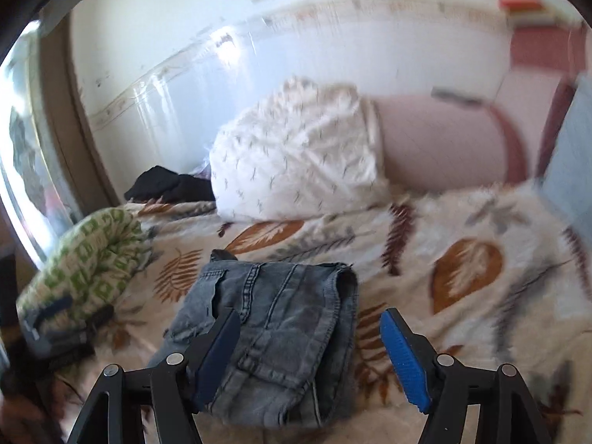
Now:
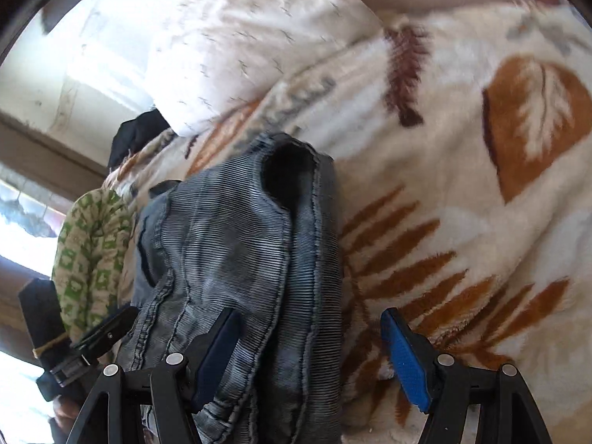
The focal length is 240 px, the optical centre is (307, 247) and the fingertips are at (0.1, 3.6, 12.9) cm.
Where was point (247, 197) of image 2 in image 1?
[319, 288]
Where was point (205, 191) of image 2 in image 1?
[292, 275]
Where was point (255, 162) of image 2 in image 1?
[331, 272]
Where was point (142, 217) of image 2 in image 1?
[218, 267]
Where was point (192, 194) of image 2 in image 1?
[280, 273]
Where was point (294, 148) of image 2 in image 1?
[349, 272]
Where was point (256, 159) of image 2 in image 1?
[332, 271]
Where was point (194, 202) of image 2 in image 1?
[282, 278]
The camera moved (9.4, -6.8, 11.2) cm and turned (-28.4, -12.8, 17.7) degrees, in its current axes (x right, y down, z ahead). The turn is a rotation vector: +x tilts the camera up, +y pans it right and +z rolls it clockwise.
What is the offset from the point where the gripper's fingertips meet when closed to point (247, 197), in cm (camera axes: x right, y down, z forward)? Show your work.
In image 1: (319, 288)
Lens distortion: small
Corrected for the turn = (319, 288) rotated by (28.4, 12.8, -17.7) degrees = (370, 151)
Shift in x = 370 − 247 = 123 px
Pixels from centre = 370 − 307 = 63 px
Depth = (focal length × move right − pixels from centre × move ahead) ÷ shift = (240 × 9.4 − 63 × 11.2) ÷ 123 = (2256 − 705.6) ÷ 123 = 1550.4 ÷ 123 = 12.6 cm
Right of the camera = (x − centre x) × depth ÷ focal length = (247 − 307) × 12.6 ÷ 240 = -3.1 cm
Down from the camera = (y − centre y) × depth ÷ focal length = (197 − 247) × 12.6 ÷ 240 = -2.6 cm
Offset = (right, down, depth) − fingertips = (-3.1, -2.6, 12.6) − (0.1, 3.6, 12.9) = (-3.2, -6.2, -0.3) cm
Between the fingers? no
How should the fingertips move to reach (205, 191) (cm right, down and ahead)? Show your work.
In image 1: (292, 275)
Lens distortion: small
Corrected for the turn = (292, 275) rotated by (28.4, 12.8, -17.7) degrees = (337, 147)
Shift in x = 337 − 205 = 132 px
Pixels from centre = 337 − 307 = 30 px
Depth = (focal length × move right − pixels from centre × move ahead) ÷ shift = (240 × 9.4 − 30 × 11.2) ÷ 132 = (2256 − 336) ÷ 132 = 1920 ÷ 132 = 14.5 cm
Right of the camera ≈ -6.7 cm
Down from the camera ≈ -3.8 cm
Offset = (right, down, depth) − fingertips = (-6.7, -3.8, 14.5) − (0.1, 3.6, 12.9) = (-6.8, -7.4, 1.6) cm
Between the fingers? no
